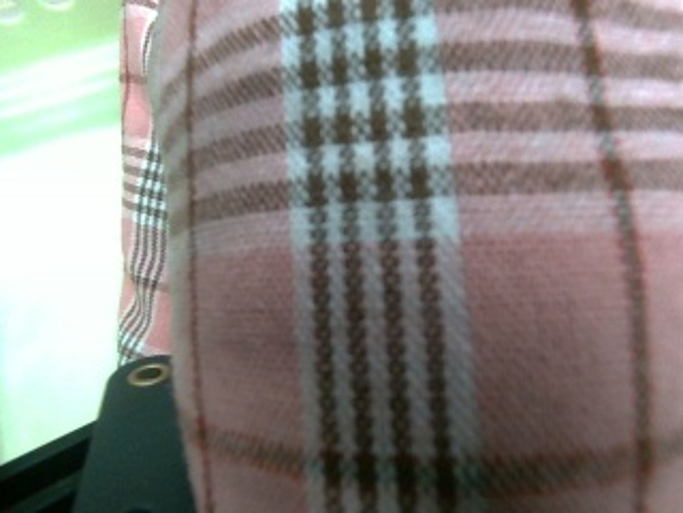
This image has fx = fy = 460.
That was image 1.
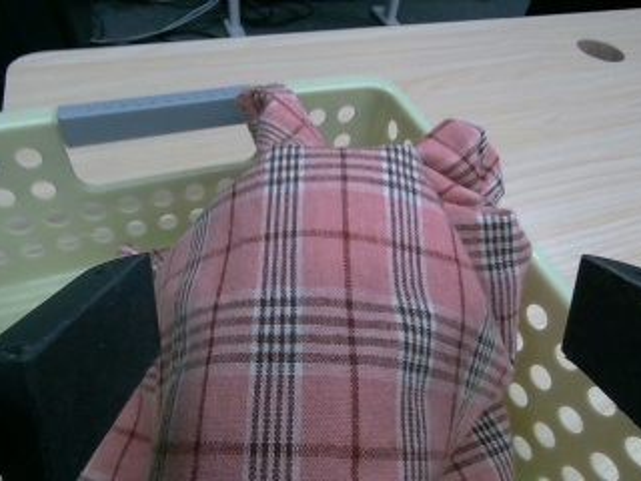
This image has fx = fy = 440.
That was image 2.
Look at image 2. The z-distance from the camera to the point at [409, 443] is 9.1cm.
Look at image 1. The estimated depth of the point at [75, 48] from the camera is 14.6cm.
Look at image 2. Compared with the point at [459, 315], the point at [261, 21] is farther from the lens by 187.9cm.
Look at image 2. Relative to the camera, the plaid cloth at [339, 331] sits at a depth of 9.5cm.
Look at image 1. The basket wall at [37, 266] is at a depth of 13.3cm.
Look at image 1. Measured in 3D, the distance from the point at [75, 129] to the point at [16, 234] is 3.5cm.
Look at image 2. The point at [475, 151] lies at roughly 15.3cm from the camera.
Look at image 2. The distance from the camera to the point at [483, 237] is 13.1cm.
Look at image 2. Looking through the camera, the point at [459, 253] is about 11.8cm away.
